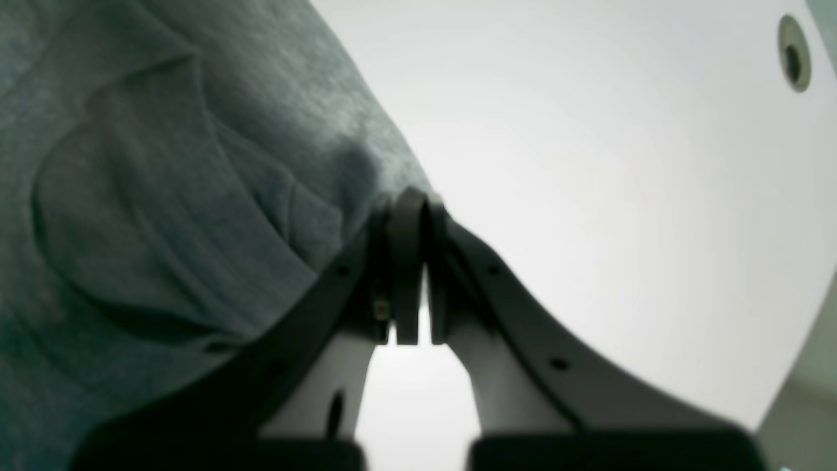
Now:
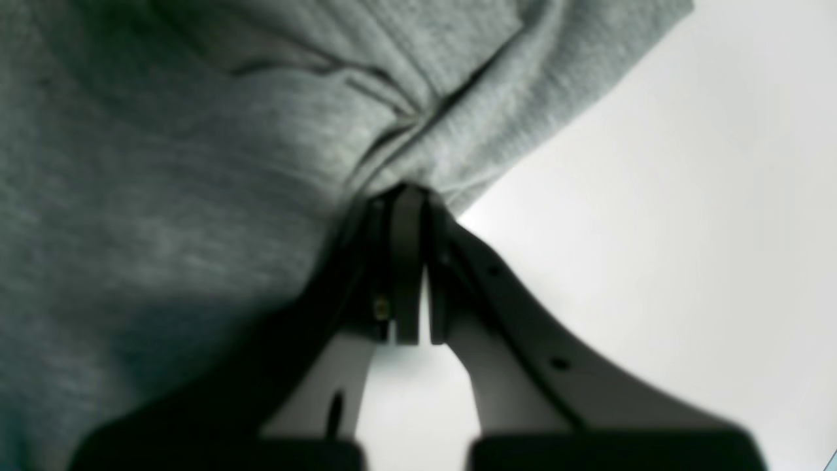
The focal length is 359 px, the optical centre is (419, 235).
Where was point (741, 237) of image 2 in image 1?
hidden
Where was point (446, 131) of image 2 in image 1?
hidden
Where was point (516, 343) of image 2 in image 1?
on the gripper
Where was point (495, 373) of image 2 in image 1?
on the gripper
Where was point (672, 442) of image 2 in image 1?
on the gripper
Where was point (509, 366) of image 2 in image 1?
on the gripper
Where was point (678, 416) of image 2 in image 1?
on the gripper
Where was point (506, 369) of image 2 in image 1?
on the gripper
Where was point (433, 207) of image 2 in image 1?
on the gripper
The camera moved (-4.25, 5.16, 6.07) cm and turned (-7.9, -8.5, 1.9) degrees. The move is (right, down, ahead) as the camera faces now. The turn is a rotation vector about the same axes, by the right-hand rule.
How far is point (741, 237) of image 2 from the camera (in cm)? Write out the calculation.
Match in image 1: hidden, so can't triangulate
Depth ≈ 16.8 cm
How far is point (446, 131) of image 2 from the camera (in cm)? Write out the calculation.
Match in image 1: hidden, so can't triangulate
Depth ≈ 10.7 cm
